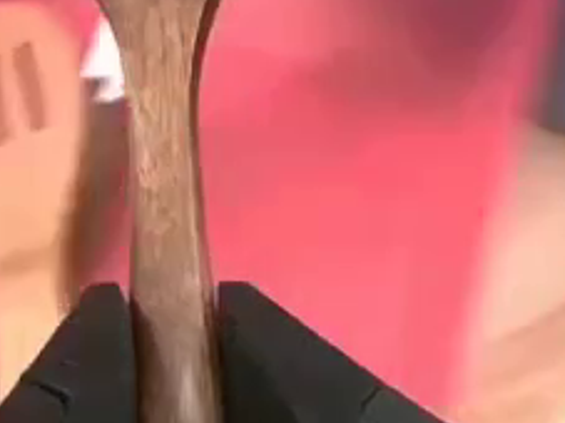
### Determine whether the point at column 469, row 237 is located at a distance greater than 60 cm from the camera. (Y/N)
N

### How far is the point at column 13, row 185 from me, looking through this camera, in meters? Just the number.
0.205

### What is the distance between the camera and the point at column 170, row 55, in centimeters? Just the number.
10.7

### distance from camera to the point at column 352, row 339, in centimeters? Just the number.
23.5

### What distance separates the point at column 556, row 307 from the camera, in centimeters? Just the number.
24.9

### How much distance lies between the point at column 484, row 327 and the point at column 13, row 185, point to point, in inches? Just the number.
5.4

